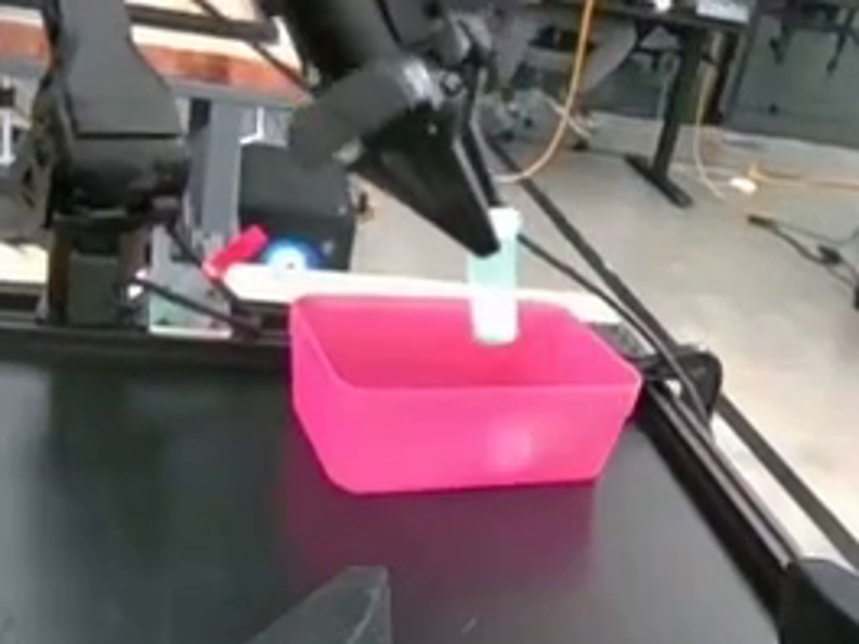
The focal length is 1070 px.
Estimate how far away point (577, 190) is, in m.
4.387
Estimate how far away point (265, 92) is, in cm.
153.7
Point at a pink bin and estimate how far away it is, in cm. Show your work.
Location: (437, 411)
Endpoints: (294, 395), (636, 395)
Size in the image = 636 - 294 = 342 px
Actual size: about 19.2 cm
Distance = focal length * actual size / size in the image = 1070 * 19.2 / 342 = 60.1 cm
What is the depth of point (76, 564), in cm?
47.9
